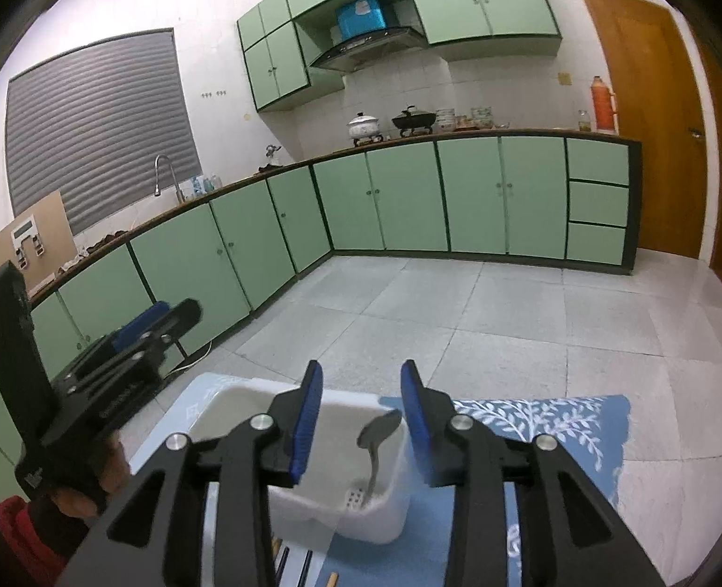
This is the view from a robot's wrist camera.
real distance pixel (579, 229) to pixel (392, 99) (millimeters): 1619
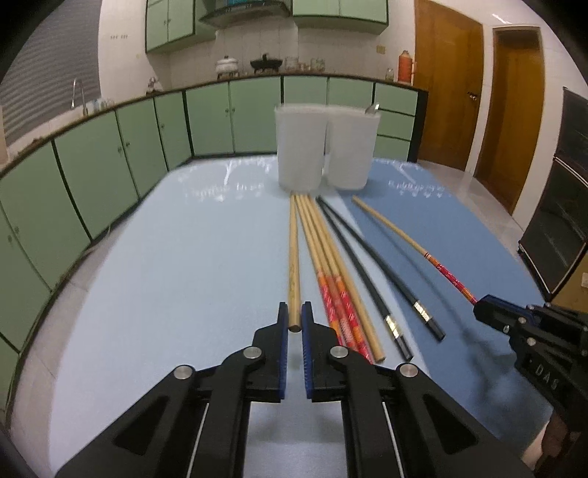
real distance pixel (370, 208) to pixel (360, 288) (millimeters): 135
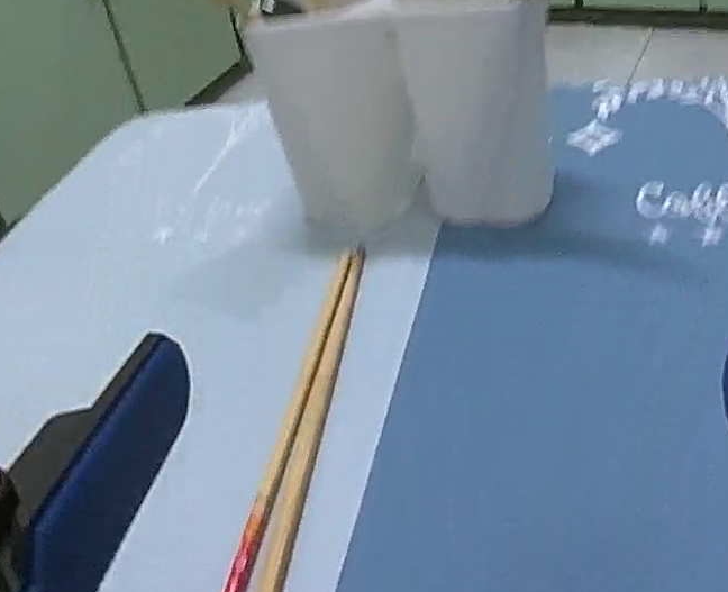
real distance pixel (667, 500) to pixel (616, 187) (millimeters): 192
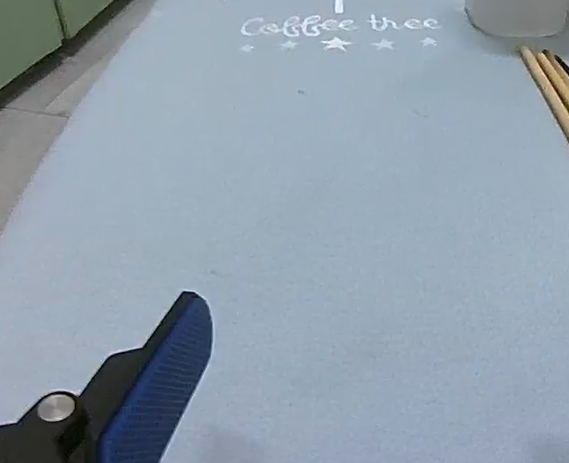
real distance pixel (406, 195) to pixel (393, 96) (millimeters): 76
